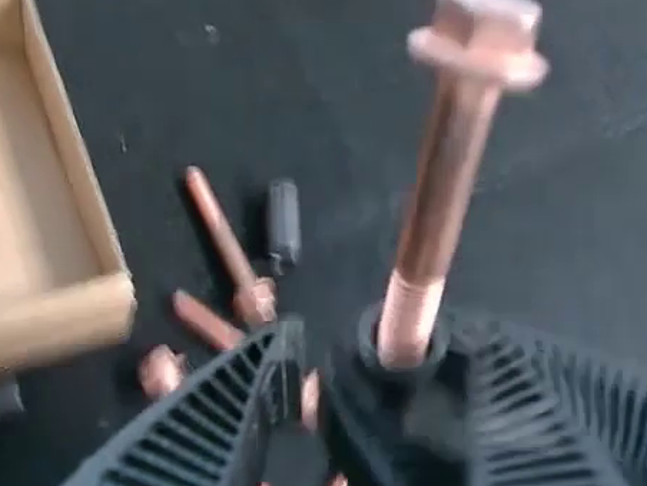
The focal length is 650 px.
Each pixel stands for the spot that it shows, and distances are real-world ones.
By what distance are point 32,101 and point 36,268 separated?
8.1 centimetres

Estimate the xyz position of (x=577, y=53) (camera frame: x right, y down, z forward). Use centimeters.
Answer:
(18.5, -13.7, 46.7)

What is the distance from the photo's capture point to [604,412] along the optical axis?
0.12 meters

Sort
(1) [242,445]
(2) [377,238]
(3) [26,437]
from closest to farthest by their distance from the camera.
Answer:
1. (1) [242,445]
2. (3) [26,437]
3. (2) [377,238]

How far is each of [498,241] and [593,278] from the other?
0.205 feet

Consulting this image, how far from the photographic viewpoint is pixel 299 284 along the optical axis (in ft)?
0.99

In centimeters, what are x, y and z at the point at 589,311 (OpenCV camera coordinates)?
(14.7, 3.8, 35.4)

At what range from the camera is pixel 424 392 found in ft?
0.38

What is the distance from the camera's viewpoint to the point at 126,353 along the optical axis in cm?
26.1

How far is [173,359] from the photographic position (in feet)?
0.85

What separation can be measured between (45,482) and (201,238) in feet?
0.37

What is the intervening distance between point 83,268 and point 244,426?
0.19 m

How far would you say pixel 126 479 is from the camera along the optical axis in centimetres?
8.9

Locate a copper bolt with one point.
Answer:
[448, 152]

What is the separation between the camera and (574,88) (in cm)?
44.7

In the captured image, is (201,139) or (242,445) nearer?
(242,445)

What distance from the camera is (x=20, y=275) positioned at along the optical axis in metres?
0.26

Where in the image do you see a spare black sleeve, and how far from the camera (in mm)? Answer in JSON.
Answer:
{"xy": [282, 221], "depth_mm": 300}

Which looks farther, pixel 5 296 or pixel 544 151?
pixel 544 151

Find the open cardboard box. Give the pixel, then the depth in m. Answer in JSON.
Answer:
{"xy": [70, 194], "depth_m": 0.281}
